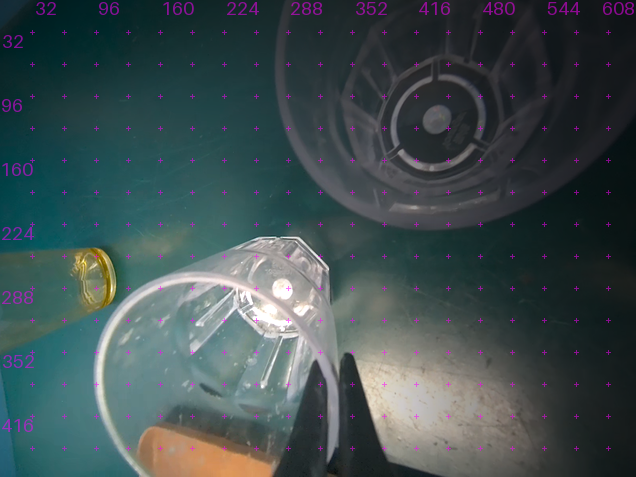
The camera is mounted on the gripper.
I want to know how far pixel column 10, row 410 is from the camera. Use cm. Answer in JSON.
{"answer_cm": 44.6}
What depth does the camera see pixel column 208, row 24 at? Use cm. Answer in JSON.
{"answer_cm": 19.3}
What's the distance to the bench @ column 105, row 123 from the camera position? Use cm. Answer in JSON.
{"answer_cm": 26.0}
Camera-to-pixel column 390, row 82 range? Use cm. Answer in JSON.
{"answer_cm": 14.4}
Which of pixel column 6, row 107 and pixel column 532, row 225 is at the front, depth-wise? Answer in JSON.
{"answer": "pixel column 532, row 225"}
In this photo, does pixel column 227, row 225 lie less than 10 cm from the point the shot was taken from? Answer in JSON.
{"answer": false}
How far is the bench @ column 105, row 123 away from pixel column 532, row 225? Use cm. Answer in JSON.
{"answer_cm": 35.2}
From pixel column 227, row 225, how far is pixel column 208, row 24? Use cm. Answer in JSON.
{"answer_cm": 14.1}
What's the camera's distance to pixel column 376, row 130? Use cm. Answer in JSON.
{"answer_cm": 15.1}
